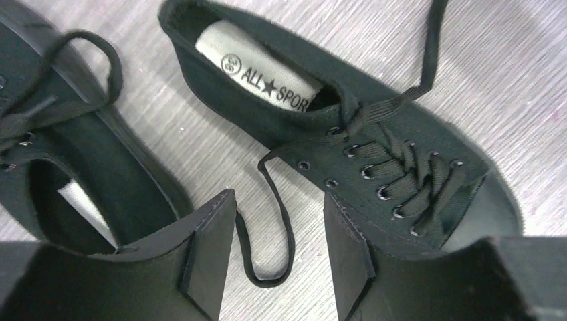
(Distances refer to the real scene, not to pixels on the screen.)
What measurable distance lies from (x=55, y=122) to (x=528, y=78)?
31.4cm

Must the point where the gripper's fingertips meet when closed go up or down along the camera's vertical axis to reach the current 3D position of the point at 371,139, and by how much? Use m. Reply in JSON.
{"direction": "up", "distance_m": 0.030}

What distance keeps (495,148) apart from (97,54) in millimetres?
297

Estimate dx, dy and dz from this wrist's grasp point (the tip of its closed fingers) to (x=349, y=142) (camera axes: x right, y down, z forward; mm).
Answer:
(38, -28, 5)

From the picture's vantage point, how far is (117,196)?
0.540ft

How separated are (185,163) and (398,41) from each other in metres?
0.176

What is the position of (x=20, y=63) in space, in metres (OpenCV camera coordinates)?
(-0.156, -0.058, 0.170)

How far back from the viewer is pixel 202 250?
3.40 inches

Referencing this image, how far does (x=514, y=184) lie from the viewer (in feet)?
0.710

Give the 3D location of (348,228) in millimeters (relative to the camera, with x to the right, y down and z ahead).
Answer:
(21, 22, 93)

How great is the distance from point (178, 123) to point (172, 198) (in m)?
0.055

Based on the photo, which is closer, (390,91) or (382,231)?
(382,231)

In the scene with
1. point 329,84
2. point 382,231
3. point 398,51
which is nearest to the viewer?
point 382,231

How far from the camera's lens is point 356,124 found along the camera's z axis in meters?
0.139

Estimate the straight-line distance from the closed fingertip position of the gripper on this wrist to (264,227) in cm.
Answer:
7.5

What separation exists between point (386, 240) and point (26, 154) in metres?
0.177

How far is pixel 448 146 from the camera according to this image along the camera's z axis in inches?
6.88

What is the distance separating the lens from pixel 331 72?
15.7 cm

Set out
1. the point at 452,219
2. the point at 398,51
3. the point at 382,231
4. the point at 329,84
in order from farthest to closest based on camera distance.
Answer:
the point at 398,51 > the point at 452,219 > the point at 329,84 > the point at 382,231

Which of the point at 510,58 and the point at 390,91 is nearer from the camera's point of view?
the point at 390,91

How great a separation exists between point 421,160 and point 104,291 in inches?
6.36

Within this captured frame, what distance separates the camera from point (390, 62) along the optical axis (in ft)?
0.675

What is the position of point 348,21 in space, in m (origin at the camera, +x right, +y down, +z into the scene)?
(0.045, -0.098, 0.202)

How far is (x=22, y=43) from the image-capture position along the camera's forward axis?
0.561 ft

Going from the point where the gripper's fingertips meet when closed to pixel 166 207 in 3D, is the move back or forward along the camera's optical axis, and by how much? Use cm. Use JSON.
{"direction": "forward", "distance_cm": 3.1}

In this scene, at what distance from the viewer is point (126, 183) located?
0.559 ft

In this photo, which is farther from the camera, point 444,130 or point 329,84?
point 444,130
